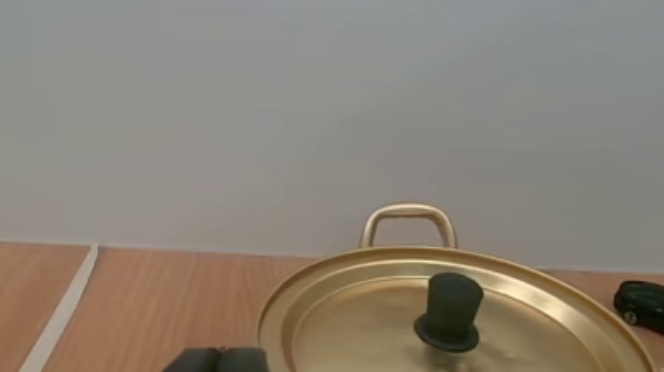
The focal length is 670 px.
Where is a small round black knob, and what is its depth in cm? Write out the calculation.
Pixel: (445, 326)
Edges: (441, 349), (465, 276)
Span in pixels = √((465 - 441)² + (349 - 276)²) = 77 px
Actual span ≈ 3.3 cm
Distance = focal length × actual span / span in pixels = 670 × 3.3 / 77 = 28.7 cm
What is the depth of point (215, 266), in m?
0.489
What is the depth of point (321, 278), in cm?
33.8
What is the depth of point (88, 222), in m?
0.503
